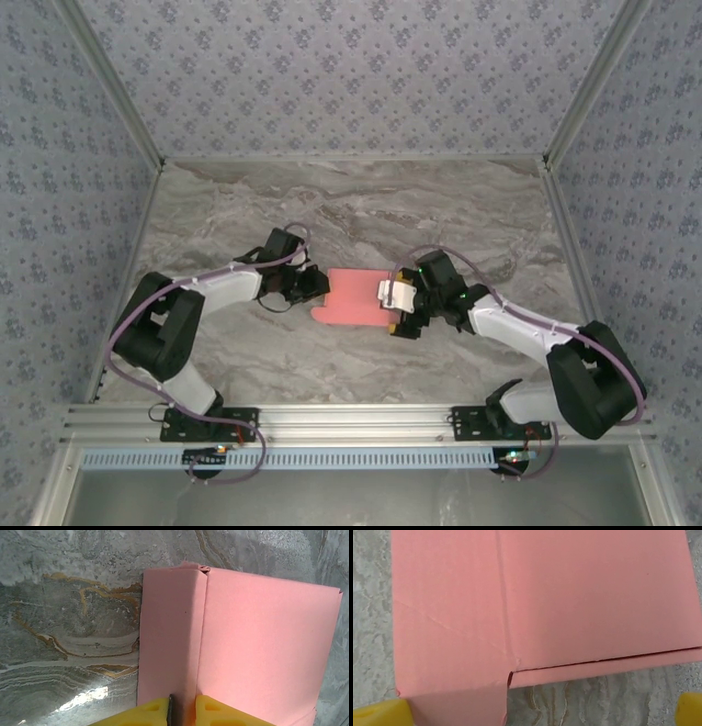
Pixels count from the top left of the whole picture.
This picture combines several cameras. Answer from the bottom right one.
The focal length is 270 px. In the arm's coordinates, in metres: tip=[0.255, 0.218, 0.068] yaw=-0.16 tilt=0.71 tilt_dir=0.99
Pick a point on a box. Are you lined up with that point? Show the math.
Box: pixel (546, 558)
Going straight down, the gripper lands at: (509, 692)
Error right in the image ≈ 0.003 m
Error up in the image ≈ 0.056 m
Image right, in the arm's axes = (cos(yaw), sin(yaw)) = (cos(-0.16), sin(-0.16)) = (0.987, -0.159)
Image up, in the arm's axes = (-sin(yaw), cos(yaw)) = (0.159, 0.987)
Move = error right × image right + error up × image up = 0.003 × (0.987, -0.159) + 0.056 × (0.159, 0.987) = (0.012, 0.055) m
Target = tip + move = (0.255, 0.218) + (0.012, 0.055) = (0.267, 0.273) m
Length of the move = √(0.012² + 0.055²) = 0.056 m
Lined up (within 0.02 m)? 0.056 ≥ 0.02, so no
